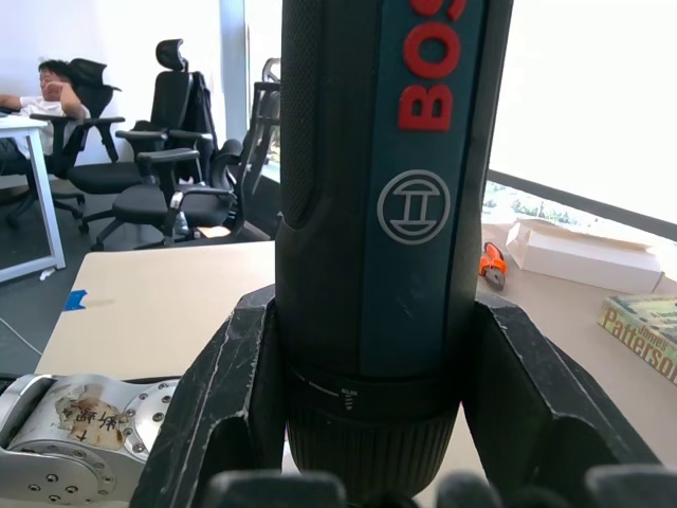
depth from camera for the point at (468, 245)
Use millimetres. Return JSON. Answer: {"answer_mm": 69}
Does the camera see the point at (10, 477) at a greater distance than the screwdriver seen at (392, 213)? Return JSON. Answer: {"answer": true}
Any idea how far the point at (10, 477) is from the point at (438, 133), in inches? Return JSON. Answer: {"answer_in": 10}
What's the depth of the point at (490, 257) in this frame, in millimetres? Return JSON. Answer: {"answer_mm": 612}
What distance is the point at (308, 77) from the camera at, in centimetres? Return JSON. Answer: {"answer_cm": 6}
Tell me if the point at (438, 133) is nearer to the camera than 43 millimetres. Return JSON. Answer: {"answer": false}
